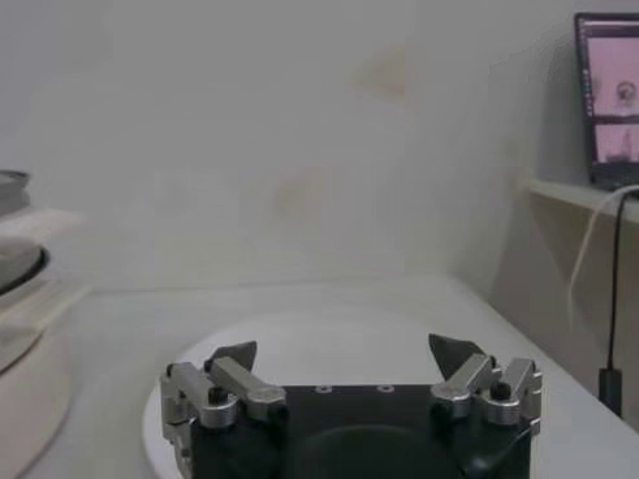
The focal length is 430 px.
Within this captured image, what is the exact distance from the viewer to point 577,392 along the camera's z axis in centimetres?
41.4

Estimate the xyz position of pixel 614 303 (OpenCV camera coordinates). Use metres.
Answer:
(0.390, 0.085, 0.554)

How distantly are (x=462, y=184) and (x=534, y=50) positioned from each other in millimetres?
228

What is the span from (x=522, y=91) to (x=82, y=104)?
25.77 inches

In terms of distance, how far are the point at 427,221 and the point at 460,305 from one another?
157 millimetres

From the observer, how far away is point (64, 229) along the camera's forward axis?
329mm

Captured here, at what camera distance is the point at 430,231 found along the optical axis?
712 mm

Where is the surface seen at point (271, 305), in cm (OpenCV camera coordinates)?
(-7.0, 9.5, 62.3)

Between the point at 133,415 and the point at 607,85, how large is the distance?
30.19 inches

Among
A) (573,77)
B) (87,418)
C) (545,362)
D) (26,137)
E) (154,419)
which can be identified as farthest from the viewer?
(573,77)

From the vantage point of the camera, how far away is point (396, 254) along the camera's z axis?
0.715 metres

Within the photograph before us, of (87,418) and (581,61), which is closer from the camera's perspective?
(87,418)

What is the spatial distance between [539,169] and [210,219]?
543mm

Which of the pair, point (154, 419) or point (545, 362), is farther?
point (545, 362)

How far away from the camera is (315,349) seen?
0.489 metres

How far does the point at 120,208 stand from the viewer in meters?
0.643

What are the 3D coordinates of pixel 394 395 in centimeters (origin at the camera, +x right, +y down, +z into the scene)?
(2.8, 5.7, 15.5)

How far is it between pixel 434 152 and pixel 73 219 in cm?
52.0

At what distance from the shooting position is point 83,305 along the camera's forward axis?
636 millimetres

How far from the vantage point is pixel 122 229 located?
2.136 feet

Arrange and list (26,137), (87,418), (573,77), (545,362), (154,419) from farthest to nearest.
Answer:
(573,77), (26,137), (545,362), (87,418), (154,419)

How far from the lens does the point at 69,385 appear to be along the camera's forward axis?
41.1 cm

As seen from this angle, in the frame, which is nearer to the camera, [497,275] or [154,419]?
[154,419]
